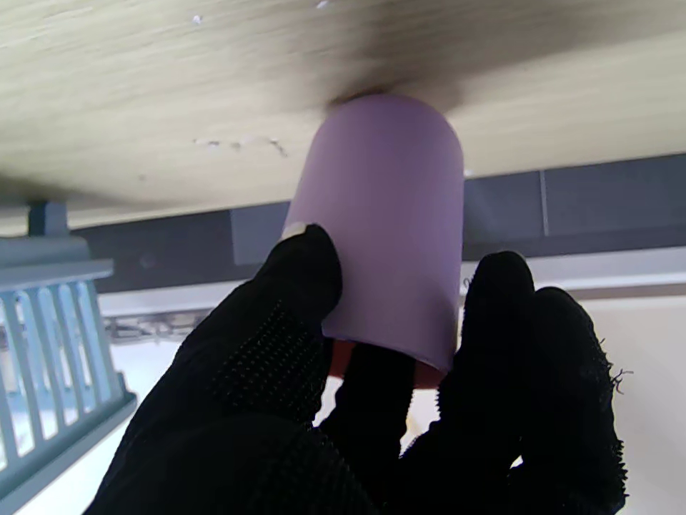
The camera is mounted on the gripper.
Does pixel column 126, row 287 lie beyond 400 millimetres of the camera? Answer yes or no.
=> Yes
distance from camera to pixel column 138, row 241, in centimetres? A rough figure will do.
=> 55
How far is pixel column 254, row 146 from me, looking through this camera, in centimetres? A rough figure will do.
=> 21
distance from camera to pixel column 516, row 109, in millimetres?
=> 193
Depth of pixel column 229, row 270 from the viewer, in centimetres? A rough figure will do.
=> 52
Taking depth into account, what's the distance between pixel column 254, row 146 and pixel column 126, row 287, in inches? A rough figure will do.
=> 18
